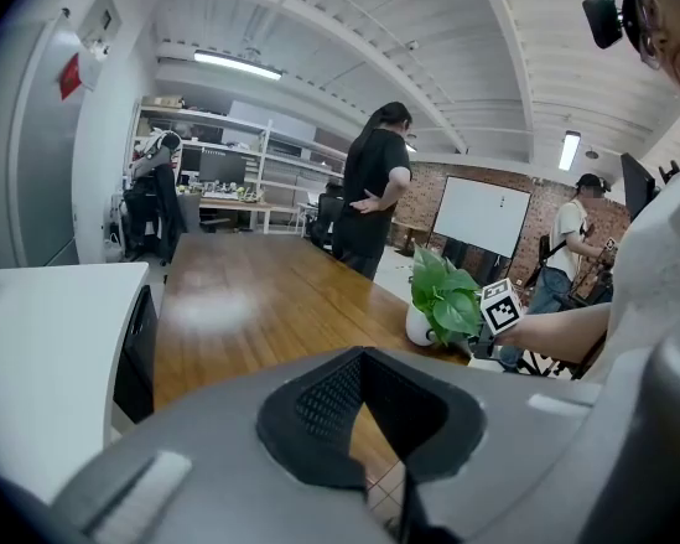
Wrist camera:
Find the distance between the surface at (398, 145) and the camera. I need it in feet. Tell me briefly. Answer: Its depth is about 2.6 feet.
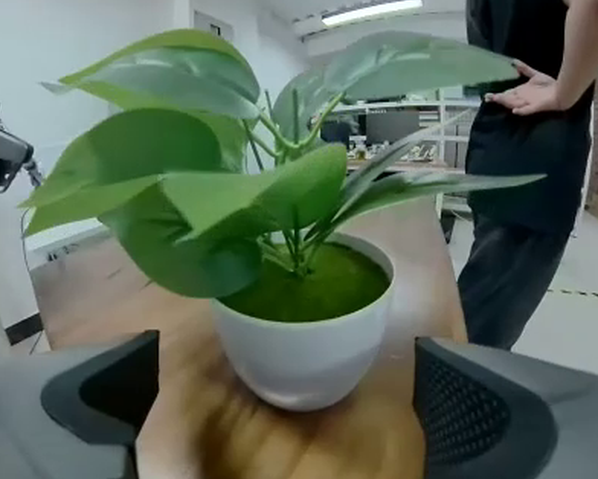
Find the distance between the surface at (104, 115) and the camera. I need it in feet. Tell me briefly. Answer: Its depth is about 3.7 feet.
